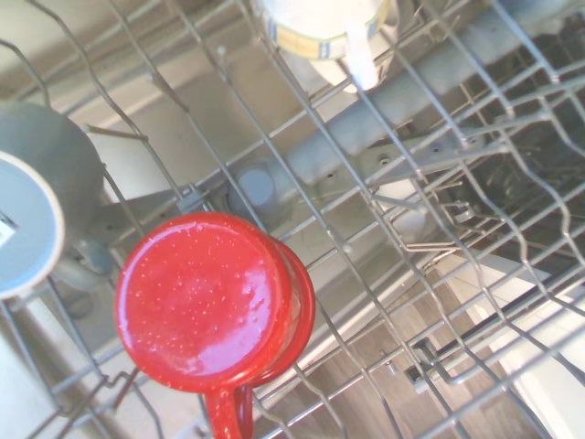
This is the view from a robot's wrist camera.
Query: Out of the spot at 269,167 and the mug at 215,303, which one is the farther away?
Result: the spot at 269,167
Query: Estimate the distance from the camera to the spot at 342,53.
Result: around 30.7 centimeters
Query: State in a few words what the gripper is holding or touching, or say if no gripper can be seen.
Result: No gripper visible
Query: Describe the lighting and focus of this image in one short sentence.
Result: The image is brightly lit and slightly soft, with washed-out highlights.
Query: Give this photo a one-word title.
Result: Dishwasher
